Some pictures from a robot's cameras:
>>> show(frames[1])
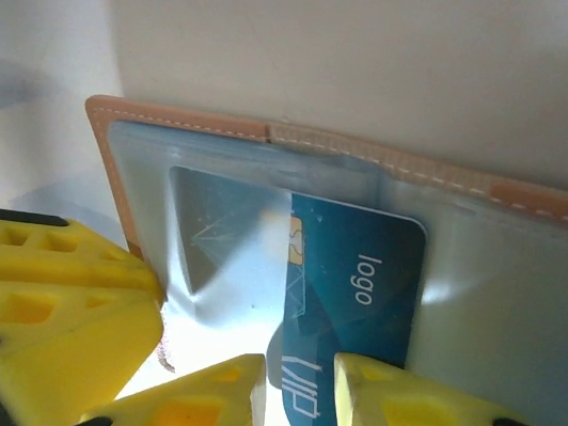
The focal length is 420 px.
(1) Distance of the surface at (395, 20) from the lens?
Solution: About 6 centimetres.
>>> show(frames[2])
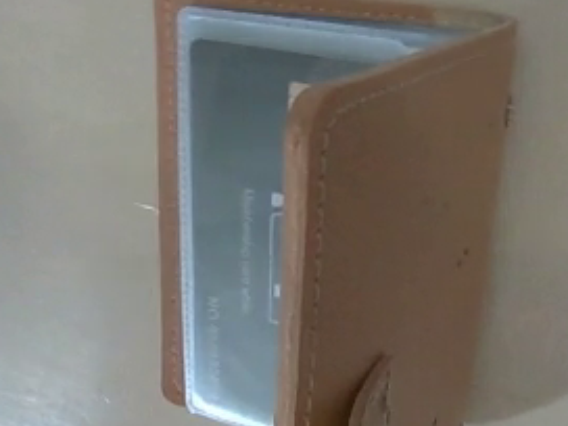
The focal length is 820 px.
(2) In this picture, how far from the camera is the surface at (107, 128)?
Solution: It's roughly 20 centimetres from the lens.
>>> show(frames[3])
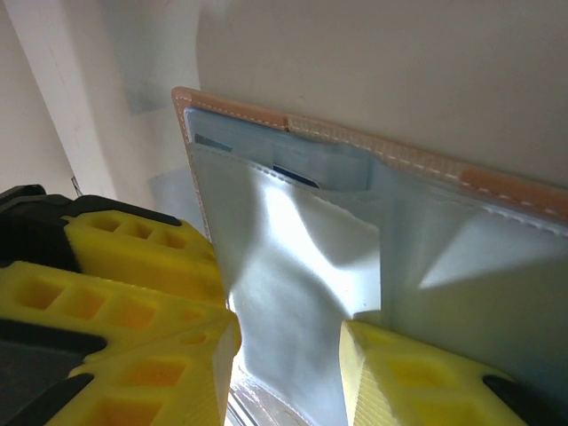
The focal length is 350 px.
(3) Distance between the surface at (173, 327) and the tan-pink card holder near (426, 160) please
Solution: approx 7 centimetres
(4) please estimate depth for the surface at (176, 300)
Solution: 10 centimetres or so.
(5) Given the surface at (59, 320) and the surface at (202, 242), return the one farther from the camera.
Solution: The more distant is the surface at (202, 242).
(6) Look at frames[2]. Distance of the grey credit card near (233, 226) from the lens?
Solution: Looks like 18 centimetres.
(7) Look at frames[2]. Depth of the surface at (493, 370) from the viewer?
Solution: 18 centimetres from the camera.
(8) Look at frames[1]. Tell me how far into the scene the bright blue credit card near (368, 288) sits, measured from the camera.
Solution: I'd estimate 8 centimetres.
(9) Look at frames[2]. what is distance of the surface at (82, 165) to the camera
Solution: Close to 20 centimetres.
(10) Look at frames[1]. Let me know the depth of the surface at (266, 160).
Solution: Roughly 8 centimetres.
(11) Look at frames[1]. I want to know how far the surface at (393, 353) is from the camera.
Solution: That's 8 centimetres.
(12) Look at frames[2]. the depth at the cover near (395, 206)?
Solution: Around 12 centimetres.
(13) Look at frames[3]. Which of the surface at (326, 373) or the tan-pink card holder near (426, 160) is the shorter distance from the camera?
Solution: The tan-pink card holder near (426, 160) is nearer.
